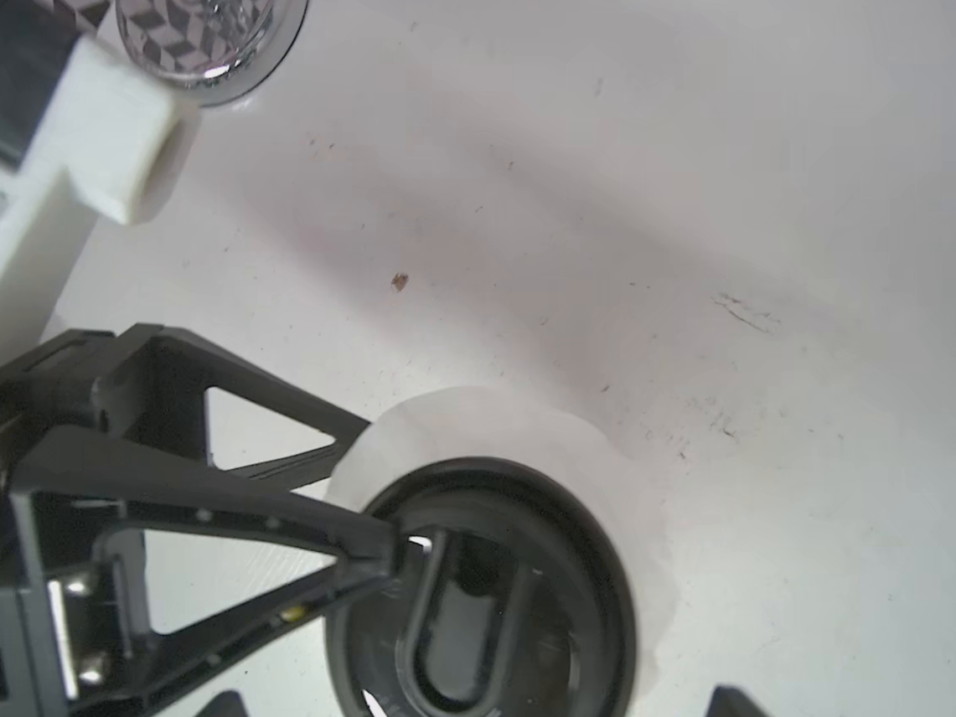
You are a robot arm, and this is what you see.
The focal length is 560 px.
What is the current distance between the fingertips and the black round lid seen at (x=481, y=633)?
Roughly 5.5cm
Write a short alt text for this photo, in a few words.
Robot gripper at a round black lid
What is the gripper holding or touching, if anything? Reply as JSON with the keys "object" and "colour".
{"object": "round lid", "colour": "black"}
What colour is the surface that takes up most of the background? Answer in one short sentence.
The surface is white.
